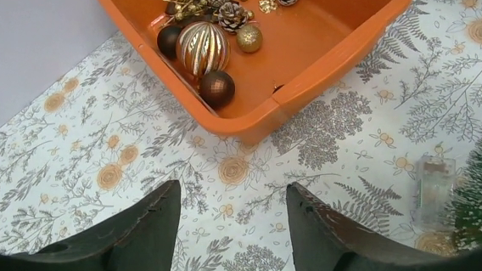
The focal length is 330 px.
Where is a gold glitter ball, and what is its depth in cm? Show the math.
Position in the image: (249, 35)
Endpoints: (240, 29), (259, 48)
Size in pixels = √((259 - 240)² + (48 - 29)²) = 27 px
True size ≈ 3.8 cm
Distance from the camera = focal length · true size / size in pixels = 330 · 3.8 / 27 = 46.4 cm
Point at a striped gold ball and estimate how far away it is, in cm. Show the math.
Position in the image: (204, 50)
Endpoints: (177, 58), (226, 39)
Size in pixels = √((226 - 177)² + (58 - 39)²) = 53 px
True size ≈ 7.1 cm
Distance from the camera = focal length · true size / size in pixels = 330 · 7.1 / 53 = 44.2 cm
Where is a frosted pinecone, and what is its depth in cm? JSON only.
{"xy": [232, 14], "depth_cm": 48.5}
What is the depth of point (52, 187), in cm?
48.7
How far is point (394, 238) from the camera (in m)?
0.34
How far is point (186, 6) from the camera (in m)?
0.54
